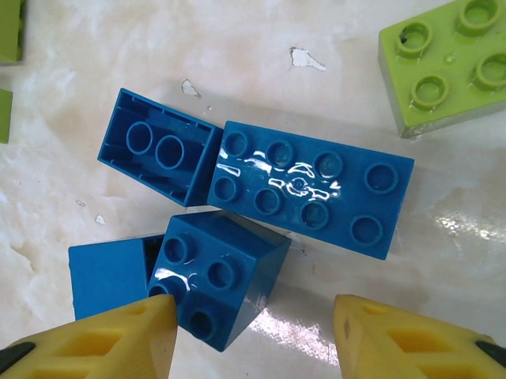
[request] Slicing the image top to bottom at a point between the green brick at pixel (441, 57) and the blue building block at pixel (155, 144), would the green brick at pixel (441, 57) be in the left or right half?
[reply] right
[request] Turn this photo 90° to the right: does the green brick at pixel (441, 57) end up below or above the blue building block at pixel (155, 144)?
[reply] below
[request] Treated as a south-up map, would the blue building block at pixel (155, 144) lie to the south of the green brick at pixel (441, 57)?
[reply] no
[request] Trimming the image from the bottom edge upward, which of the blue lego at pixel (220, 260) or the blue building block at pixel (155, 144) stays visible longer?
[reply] the blue building block
